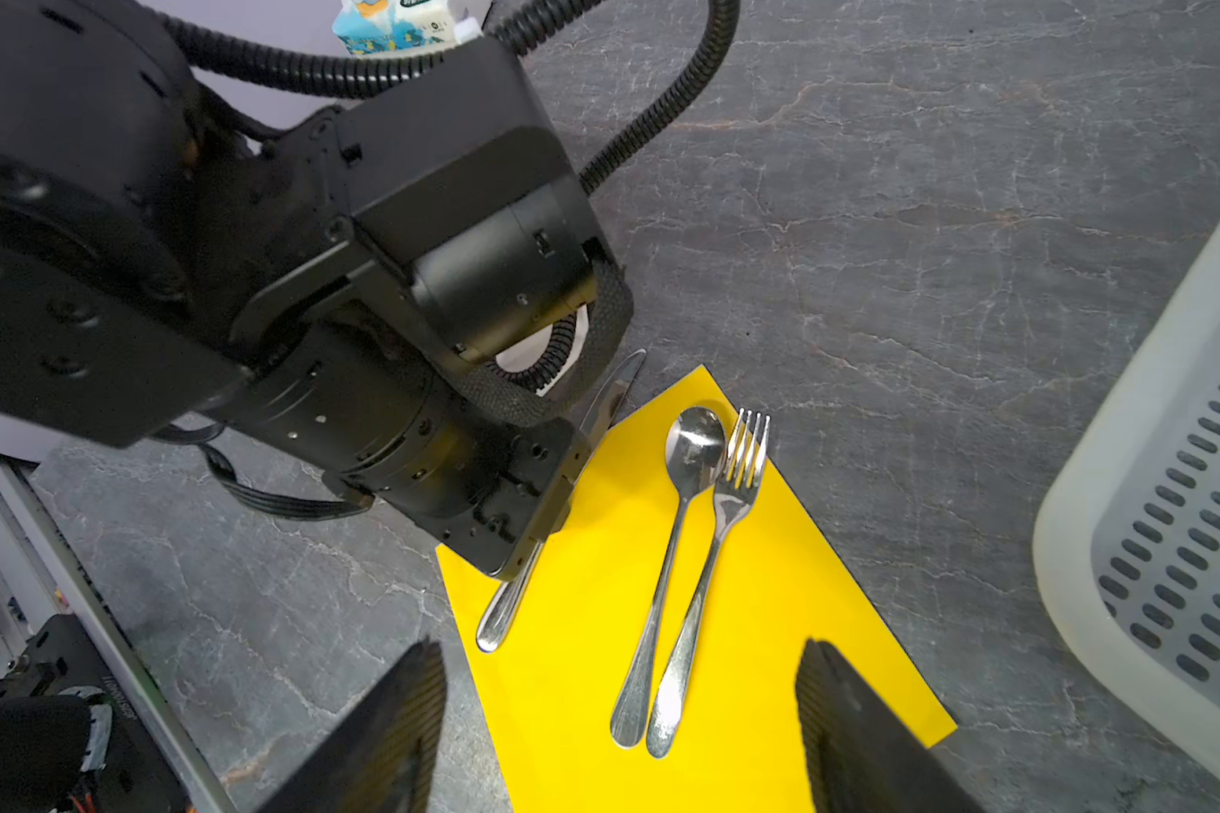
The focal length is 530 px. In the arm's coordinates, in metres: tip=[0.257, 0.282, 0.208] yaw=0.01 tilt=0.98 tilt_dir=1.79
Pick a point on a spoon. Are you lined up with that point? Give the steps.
Spoon: at (697, 437)
Going straight down, the gripper lands at: (730, 664)
Offset right in the image ≈ -0.007 m
Offset up in the image ≈ 0.110 m
Image right, in the arm's axes = (cos(yaw), sin(yaw)) = (cos(0.01), sin(0.01)) = (1.000, 0.010)
Image up, in the arm's axes = (-sin(yaw), cos(yaw)) = (-0.010, 1.000)
Move = offset right · image right + offset up · image up = -0.007 · (1.000, 0.010) + 0.110 · (-0.010, 1.000) = (-0.008, 0.110) m
Goal = tip + move = (0.257, 0.282) + (-0.008, 0.110) = (0.249, 0.392) m
Length of the move = √((-0.008)² + 0.110²) = 0.110 m
Lined up (within 0.02 m)? 0.110 ≥ 0.02, so no
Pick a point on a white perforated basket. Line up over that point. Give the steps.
White perforated basket: at (1199, 532)
Going straight down, the gripper lands at: (730, 664)
Offset right in the image ≈ 0.203 m
Offset up in the image ≈ 0.044 m
Image right, in the arm's axes = (cos(yaw), sin(yaw)) = (cos(0.01), sin(0.01)) = (1.000, 0.010)
Image up, in the arm's axes = (-sin(yaw), cos(yaw)) = (-0.010, 1.000)
Move = offset right · image right + offset up · image up = 0.203 · (1.000, 0.010) + 0.044 · (-0.010, 1.000) = (0.203, 0.046) m
Goal = tip + move = (0.257, 0.282) + (0.203, 0.046) = (0.460, 0.328) m
Length of the move = √(0.203² + 0.046²) = 0.208 m
Lined up to begin with (within 0.02 m)? 0.208 ≥ 0.02, so no
